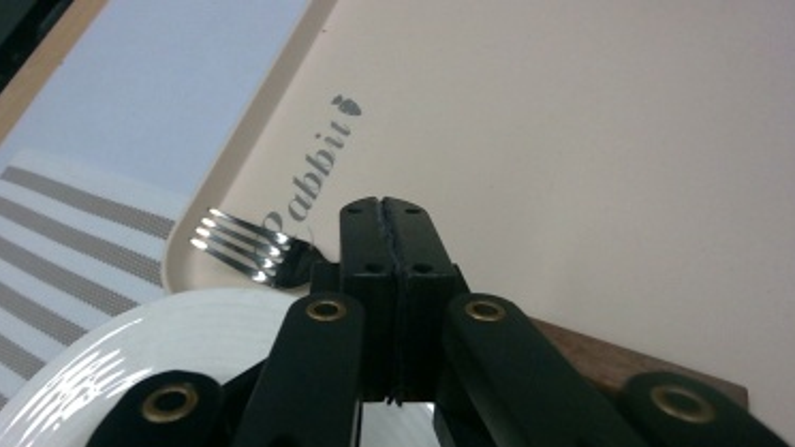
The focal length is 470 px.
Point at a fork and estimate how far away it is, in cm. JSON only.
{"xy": [268, 255], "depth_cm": 20.8}
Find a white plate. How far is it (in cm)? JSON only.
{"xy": [206, 330], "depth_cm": 16.9}
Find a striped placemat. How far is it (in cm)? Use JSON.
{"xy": [48, 264], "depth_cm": 26.0}
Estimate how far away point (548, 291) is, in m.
0.163
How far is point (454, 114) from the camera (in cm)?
21.1
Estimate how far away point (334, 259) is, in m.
0.197
